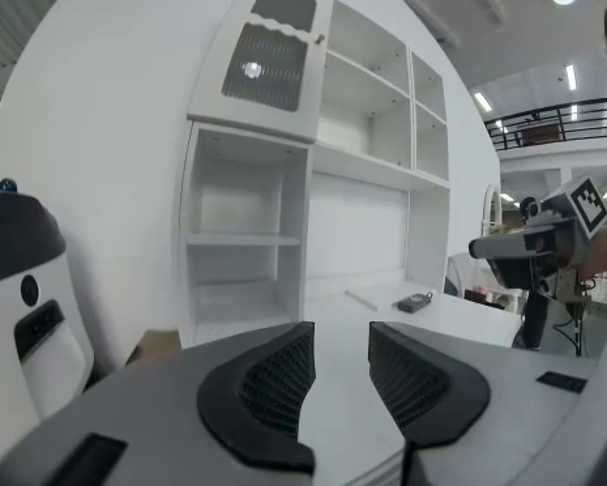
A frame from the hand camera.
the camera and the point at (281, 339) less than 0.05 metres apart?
no
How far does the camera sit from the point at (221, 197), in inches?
approximately 25.1 inches
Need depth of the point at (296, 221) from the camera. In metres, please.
approximately 0.522 metres
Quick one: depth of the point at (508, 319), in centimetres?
approximately 45.9 centimetres
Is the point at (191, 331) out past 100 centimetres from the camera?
no
